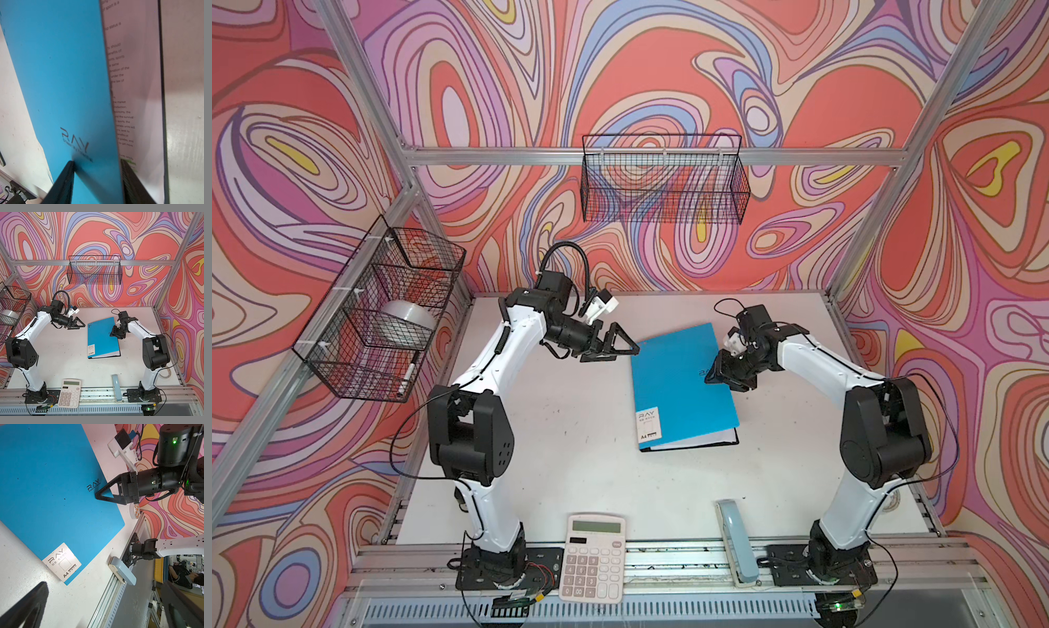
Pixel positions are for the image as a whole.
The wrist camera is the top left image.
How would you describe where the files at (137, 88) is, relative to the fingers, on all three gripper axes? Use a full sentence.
Relative to the jaws and in their own frame, the files at (137, 88) is 52 millimeters to the right, 39 millimeters up and 67 millimeters forward.
